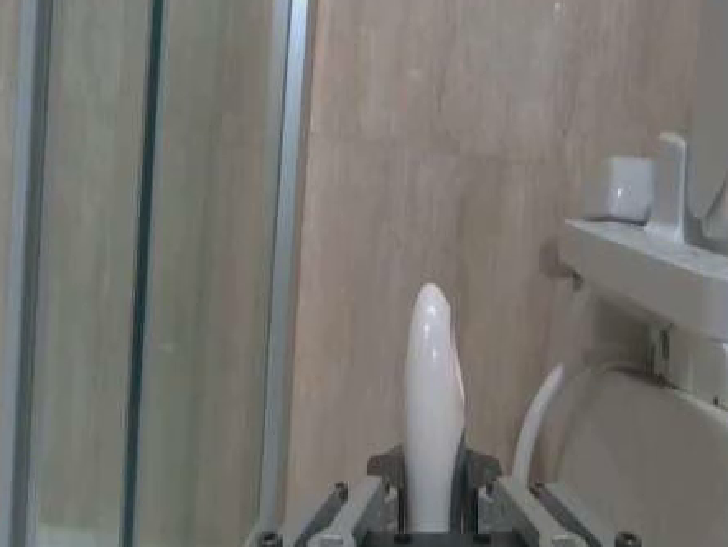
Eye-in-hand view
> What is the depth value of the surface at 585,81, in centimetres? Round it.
75 centimetres
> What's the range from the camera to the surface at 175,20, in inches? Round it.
17 inches
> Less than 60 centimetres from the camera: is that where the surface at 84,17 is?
yes
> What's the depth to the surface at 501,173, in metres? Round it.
0.76 metres
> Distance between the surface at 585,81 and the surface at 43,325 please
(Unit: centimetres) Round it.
70 centimetres
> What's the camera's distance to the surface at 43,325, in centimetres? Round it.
34 centimetres
